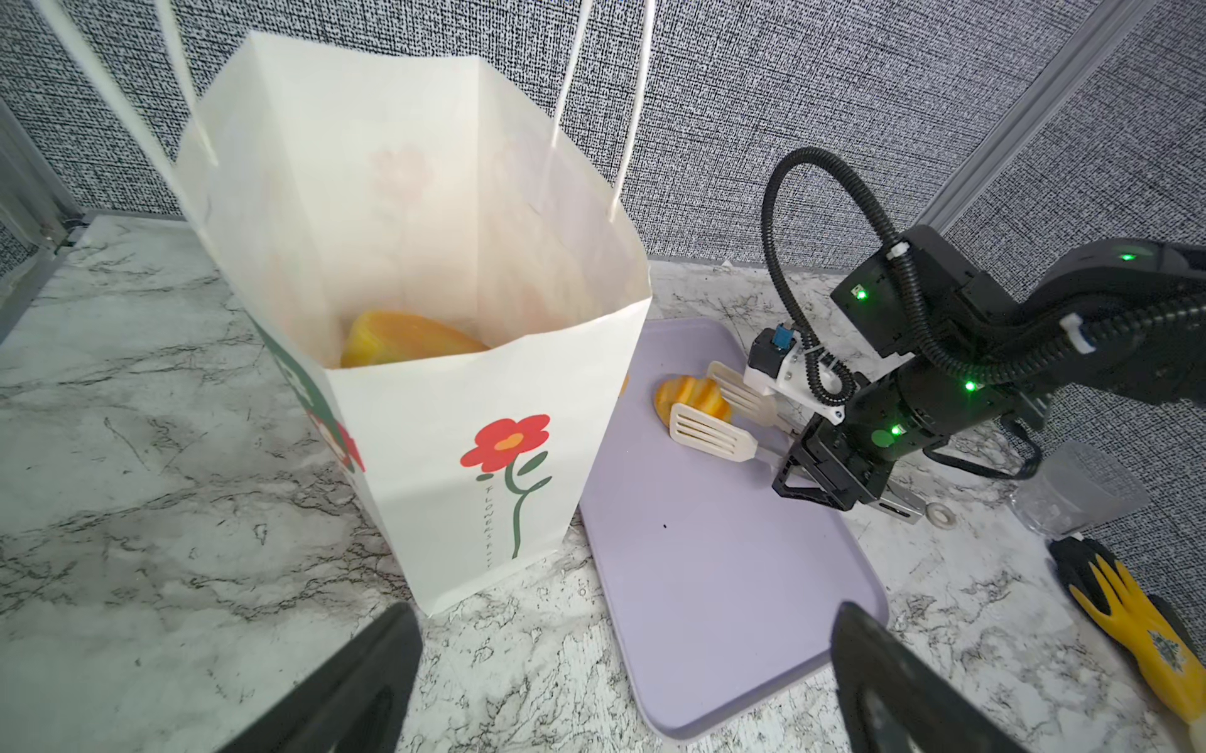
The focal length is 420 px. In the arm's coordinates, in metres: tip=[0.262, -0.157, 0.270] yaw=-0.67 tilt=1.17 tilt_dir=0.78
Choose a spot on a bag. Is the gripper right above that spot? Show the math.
Bag: at (374, 181)
Spot straight below the gripper: (513, 709)
Offset right in the picture ≈ -0.138 m
Offset up in the picture ≈ 0.231 m
Picture right, in the arm's axes = (cos(yaw), sin(yaw)) = (cos(-0.67), sin(-0.67)) = (0.784, -0.621)
Picture up, in the arm's axes = (-sin(yaw), cos(yaw)) = (0.621, 0.784)
Move = offset right × picture right + offset up × picture up = -0.138 × (0.784, -0.621) + 0.231 × (0.621, 0.784) = (0.035, 0.267) m
Target = tip + move = (0.262, -0.157) + (0.035, 0.267) = (0.297, 0.110) m
Length of the move = √(0.035² + 0.267²) = 0.269 m
Lined up (within 0.02 m)? 0.269 ≥ 0.02, so no
